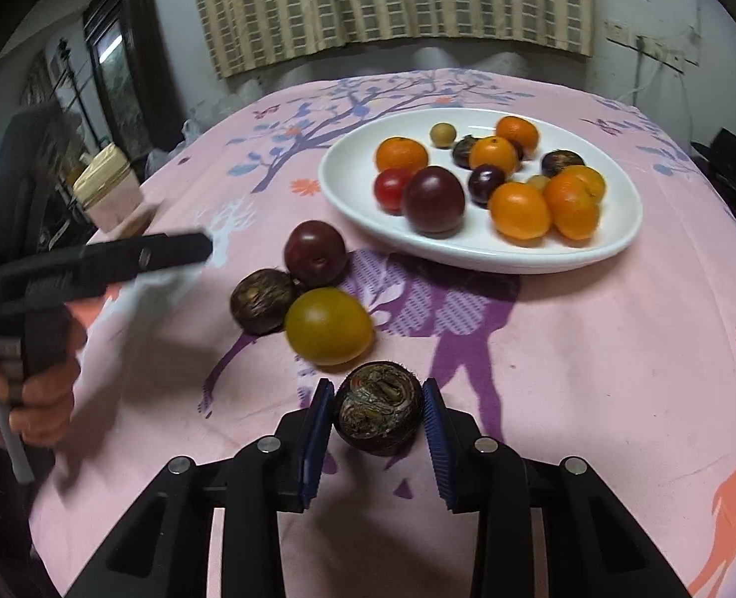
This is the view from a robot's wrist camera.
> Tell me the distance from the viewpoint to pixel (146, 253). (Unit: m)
0.107 m
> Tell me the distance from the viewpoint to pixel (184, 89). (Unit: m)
1.104 m
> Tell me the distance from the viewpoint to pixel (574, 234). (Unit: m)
0.153 m
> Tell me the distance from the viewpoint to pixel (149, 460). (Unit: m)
0.125 m
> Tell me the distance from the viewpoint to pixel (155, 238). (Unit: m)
0.112 m
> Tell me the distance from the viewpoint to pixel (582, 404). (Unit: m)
0.109 m
